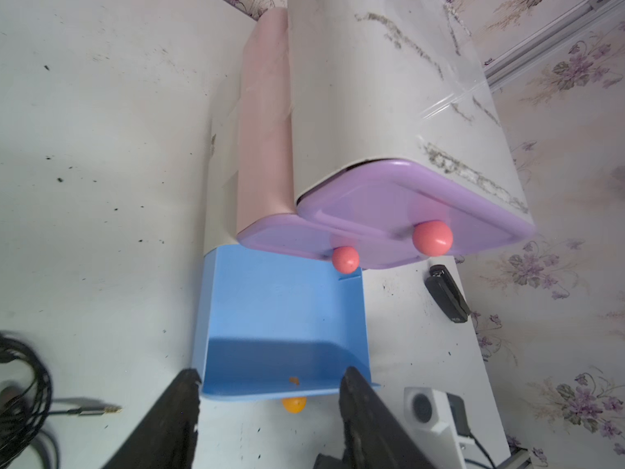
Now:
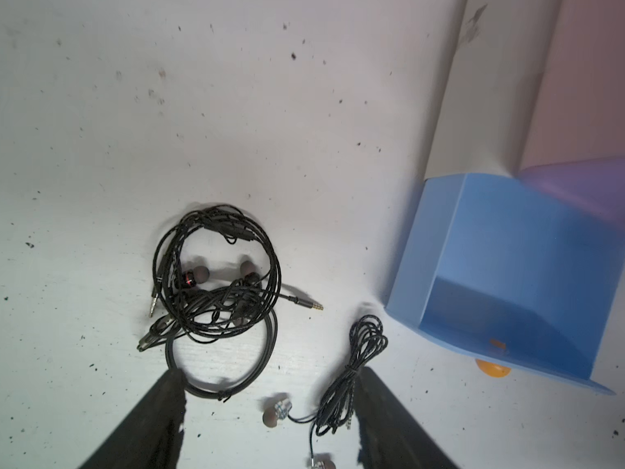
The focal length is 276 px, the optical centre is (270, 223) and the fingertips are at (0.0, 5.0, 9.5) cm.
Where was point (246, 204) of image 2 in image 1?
[9, 323]
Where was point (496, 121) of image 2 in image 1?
[225, 207]
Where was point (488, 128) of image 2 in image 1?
[223, 212]
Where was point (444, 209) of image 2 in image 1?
[209, 278]
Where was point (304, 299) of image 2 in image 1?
[92, 407]
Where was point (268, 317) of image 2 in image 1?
[40, 445]
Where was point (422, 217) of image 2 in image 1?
[202, 289]
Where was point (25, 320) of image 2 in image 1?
out of view
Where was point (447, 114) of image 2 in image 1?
[209, 206]
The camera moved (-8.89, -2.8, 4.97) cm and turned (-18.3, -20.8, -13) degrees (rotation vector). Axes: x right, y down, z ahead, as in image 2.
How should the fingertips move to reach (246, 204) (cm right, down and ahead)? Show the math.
Match in image 1: (9, 323)
Lens distortion: small
With the camera's turn undone = (9, 323) rotated by (18.3, 20.8, 13) degrees = (156, 183)
Shift in x = 156 - 246 = -90 px
Pixels from centre = 156 - 270 = -114 px
Depth = (focal length · move right - pixels from centre · move ahead) / shift = (276 · (-8.89) - (-114) · 4.97) / (-90) = (-2453.64 - (-566.58)) / (-90) = -1887.06 / (-90) = 21.0 cm
Right of the camera = (x - centre x) · depth / focal length = (246 - 270) · 21.0 / 276 = -1.8 cm
Down from the camera = (y - centre y) · depth / focal length = (204 - 223) · 21.0 / 276 = -1.4 cm
From the fingertips = (right, down, depth) - fingertips = (-1.8, -1.4, 21.0) - (0.0, 5.0, 9.5) = (-1.8, -6.4, 11.5) cm
Between the fingers? no
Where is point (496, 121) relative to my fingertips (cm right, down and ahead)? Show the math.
Match in image 1: (225, 207)
Lens distortion: small
With the camera's turn undone = (225, 207) rotated by (18.3, 20.8, 13) degrees = (343, 114)
Shift in x = 343 - 496 = -153 px
Pixels from centre = 343 - 270 = 73 px
Depth = (focal length · move right - pixels from centre · move ahead) / shift = (276 · (-8.89) - 73 · 4.97) / (-153) = (-2453.64 - 362.81) / (-153) = -2816.45 / (-153) = 18.4 cm
Right of the camera ≈ 15.1 cm
Down from the camera ≈ -6.4 cm
From the fingertips = (right, down, depth) - fingertips = (15.1, -6.4, 18.4) - (0.0, 5.0, 9.5) = (15.1, -11.4, 8.9) cm
Between the fingers? no
